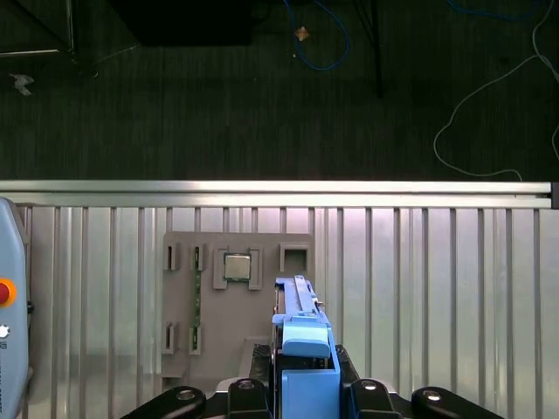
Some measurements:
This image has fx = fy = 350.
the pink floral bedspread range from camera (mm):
Not visible
the small square chip depth (from camera) (mm):
460
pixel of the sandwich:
Not in this picture
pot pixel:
Not found
